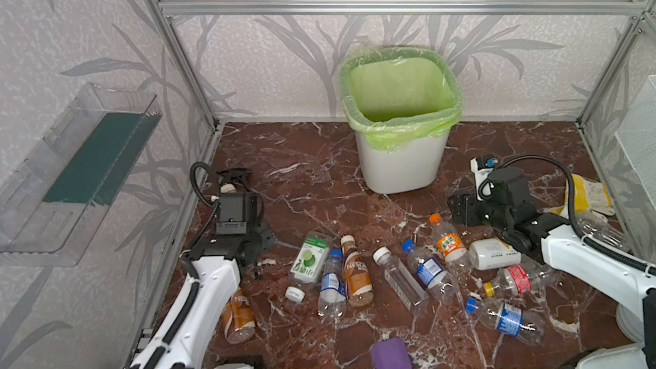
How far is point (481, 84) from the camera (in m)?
1.193
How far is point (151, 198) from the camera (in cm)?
97.0
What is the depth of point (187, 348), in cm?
44.0
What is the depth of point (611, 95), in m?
1.162
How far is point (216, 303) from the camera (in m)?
0.524
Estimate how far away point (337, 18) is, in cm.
102.2
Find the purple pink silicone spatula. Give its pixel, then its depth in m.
(392, 358), 0.793 m
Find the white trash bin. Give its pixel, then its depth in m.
(405, 168), 1.035 m
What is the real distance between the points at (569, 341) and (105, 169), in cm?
94.6
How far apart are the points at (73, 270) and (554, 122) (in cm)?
128.2
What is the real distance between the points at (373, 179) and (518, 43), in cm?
54.7
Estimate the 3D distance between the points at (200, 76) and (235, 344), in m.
0.740
